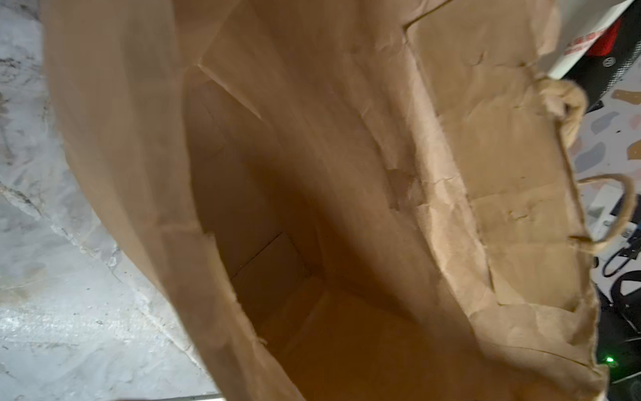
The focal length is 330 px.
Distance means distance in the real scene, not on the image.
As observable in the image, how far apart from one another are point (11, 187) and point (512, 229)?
14.06 inches

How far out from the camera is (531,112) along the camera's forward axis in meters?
0.14

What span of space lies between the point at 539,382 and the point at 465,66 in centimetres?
18.0

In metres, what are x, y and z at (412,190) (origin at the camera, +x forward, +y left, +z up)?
(0.194, -0.053, 0.004)

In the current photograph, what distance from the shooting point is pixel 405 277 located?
25.6 centimetres

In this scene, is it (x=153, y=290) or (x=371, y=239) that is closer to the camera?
(x=371, y=239)

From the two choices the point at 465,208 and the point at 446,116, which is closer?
the point at 446,116

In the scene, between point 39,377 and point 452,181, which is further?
point 39,377

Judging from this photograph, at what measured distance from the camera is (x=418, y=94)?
6.07 inches

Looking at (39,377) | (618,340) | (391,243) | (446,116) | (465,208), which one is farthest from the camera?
(618,340)

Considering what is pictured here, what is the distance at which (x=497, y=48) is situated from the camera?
5.04 inches

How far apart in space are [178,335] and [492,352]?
0.976 feet

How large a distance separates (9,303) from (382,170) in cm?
32.0

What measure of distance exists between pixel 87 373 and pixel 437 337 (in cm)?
32.2

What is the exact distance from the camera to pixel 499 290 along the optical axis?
19.2 centimetres

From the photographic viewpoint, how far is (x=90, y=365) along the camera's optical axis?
30.0 cm

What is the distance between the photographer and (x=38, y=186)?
27.1cm

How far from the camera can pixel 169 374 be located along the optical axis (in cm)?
33.9

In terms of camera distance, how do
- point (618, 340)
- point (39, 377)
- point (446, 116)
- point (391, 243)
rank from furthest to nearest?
1. point (618, 340)
2. point (39, 377)
3. point (391, 243)
4. point (446, 116)

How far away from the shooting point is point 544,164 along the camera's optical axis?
142mm

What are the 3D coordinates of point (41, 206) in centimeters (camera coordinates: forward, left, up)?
(27.3, 23.4, -0.6)

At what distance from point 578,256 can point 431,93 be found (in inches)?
3.78

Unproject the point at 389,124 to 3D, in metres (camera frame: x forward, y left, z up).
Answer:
(0.175, -0.035, 0.035)
